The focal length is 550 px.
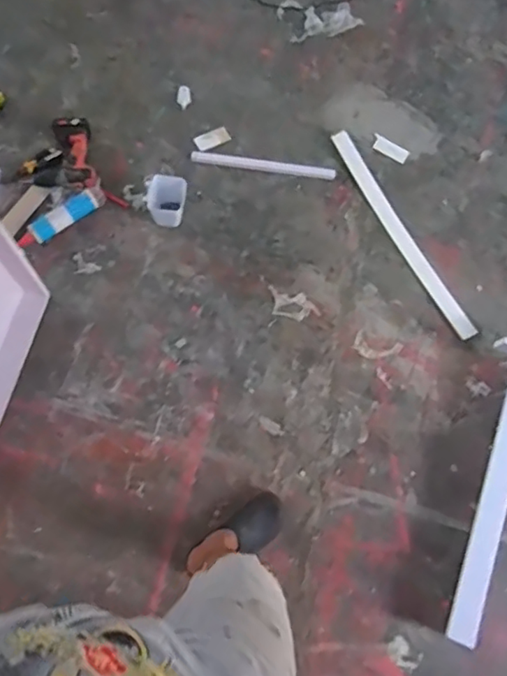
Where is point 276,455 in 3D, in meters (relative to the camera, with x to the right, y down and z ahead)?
(0.058, 0.324, 1.588)

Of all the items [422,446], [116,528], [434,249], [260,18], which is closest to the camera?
[116,528]

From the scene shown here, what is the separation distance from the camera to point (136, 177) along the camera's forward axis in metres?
1.850

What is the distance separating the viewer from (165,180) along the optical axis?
1681 mm

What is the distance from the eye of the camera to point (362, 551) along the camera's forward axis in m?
1.569

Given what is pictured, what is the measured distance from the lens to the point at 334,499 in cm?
156.5

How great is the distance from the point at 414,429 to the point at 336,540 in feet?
1.249

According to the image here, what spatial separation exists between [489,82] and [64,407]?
1924 mm

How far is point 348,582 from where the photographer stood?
152.4 cm

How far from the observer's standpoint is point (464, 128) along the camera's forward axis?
197.6 centimetres

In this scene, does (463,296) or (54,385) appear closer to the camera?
(54,385)

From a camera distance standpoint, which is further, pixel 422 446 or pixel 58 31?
pixel 58 31

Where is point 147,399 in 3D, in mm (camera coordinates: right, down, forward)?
(-308, 173, 1586)

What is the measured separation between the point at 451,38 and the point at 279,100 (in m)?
0.771

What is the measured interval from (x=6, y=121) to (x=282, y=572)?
68.22 inches

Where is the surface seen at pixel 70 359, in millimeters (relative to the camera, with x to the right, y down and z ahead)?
(-541, 62, 1605)

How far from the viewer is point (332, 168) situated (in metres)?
1.865

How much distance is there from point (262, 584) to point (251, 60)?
6.051 feet

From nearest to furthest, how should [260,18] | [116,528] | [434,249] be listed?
1. [116,528]
2. [434,249]
3. [260,18]

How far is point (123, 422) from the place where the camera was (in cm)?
156.2

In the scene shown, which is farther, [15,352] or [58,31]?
[58,31]

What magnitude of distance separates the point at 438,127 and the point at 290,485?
137.2 cm

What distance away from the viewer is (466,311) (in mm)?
1758
